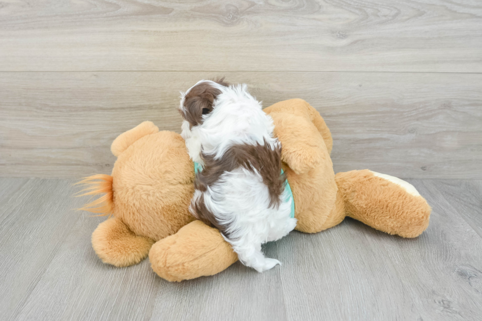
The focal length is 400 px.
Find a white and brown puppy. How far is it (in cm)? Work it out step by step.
Position in the image: (235, 169)
Endpoints: (209, 80), (266, 269)
Span in the image = sqrt((266 - 209)**2 + (269 - 80)**2) = 197 px
Real span ~ 24.9 cm
Distance from the camera = focal length * real span / span in the image = 400 * 24.9 / 197 = 50.6 cm
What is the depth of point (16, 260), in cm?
56.7
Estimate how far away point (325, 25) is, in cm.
64.0
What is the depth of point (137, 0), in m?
0.62
